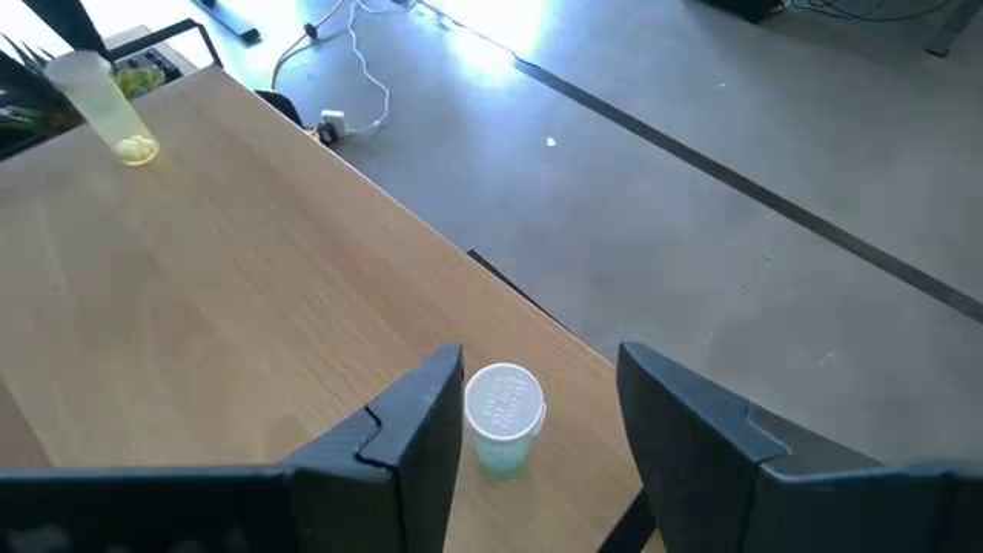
fingers to the green bottle at pixel [503, 415] forward along the approach axis (millimeters): 36
Up or down in image to aim the jaws at the green bottle at pixel [503, 415]: down
lateral correction for the green bottle at pixel [503, 415]: left
